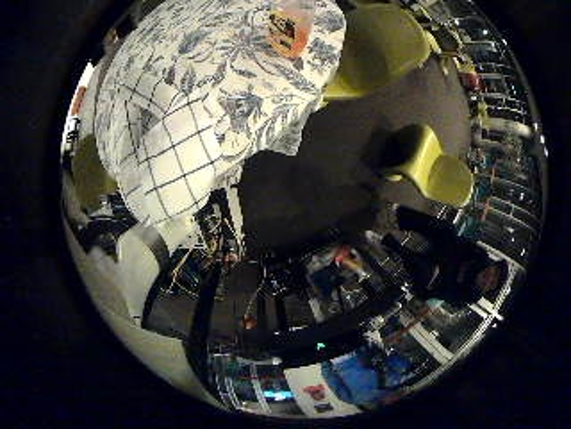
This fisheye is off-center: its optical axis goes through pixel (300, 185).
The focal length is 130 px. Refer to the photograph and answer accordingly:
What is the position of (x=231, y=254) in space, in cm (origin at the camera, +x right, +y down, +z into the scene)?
(-46.0, 47.4, 70.6)

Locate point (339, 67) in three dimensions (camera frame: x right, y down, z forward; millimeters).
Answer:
(180, -566, 539)

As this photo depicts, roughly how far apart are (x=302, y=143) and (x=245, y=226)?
2.765ft

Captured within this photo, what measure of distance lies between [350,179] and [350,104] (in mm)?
717

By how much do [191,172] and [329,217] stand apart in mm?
1225

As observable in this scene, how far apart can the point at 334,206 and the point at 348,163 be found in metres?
0.429

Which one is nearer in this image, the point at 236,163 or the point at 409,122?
the point at 236,163

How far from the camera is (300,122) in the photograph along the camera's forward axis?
30.0 centimetres

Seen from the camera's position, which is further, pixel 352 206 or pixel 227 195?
pixel 352 206

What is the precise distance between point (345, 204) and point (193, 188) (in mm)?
1279

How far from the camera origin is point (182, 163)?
0.580 ft

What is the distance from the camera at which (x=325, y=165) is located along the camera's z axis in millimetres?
1158

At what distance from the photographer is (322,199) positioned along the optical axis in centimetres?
120.8

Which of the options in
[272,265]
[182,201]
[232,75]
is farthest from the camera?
[272,265]

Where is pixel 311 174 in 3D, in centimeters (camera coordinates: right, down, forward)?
(6.1, -4.2, 113.7)

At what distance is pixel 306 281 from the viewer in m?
1.067

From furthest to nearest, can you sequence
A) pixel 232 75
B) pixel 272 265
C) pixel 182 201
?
1. pixel 272 265
2. pixel 232 75
3. pixel 182 201

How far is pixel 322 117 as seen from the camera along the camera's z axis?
3.539ft

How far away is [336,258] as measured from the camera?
1.055 m

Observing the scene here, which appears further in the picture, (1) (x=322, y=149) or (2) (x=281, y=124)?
(1) (x=322, y=149)

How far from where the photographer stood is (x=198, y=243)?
0.289 meters

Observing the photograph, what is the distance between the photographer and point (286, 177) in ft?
3.545

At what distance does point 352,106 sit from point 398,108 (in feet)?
2.384
